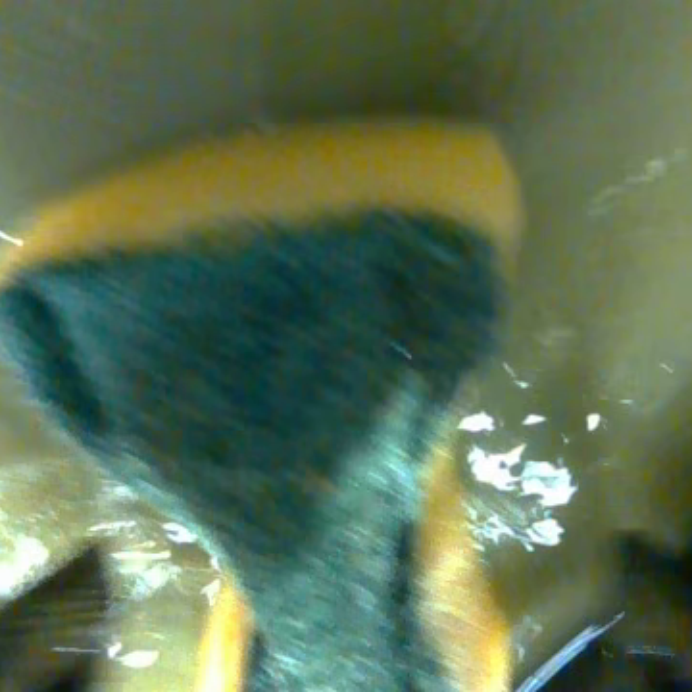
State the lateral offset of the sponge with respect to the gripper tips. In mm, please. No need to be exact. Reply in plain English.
Something like 13 millimetres left.
